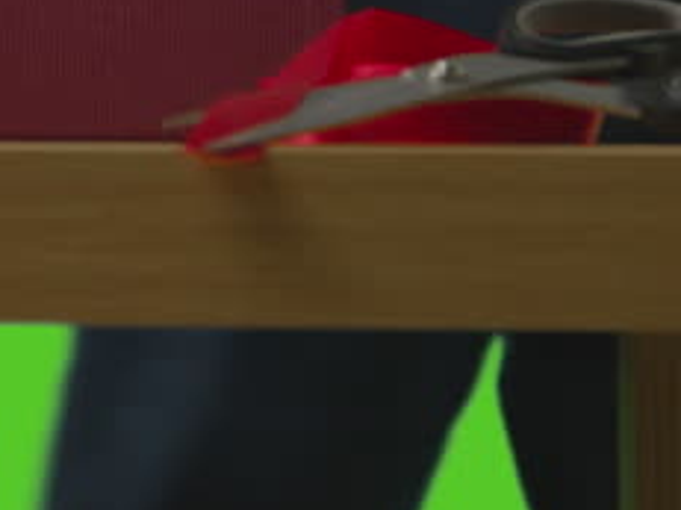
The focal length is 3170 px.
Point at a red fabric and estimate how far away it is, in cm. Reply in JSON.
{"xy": [384, 60], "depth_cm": 130.3}
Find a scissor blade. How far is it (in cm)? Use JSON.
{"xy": [428, 92], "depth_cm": 120.2}
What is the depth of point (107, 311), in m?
1.179
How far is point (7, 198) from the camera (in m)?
1.182
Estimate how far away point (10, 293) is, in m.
1.180
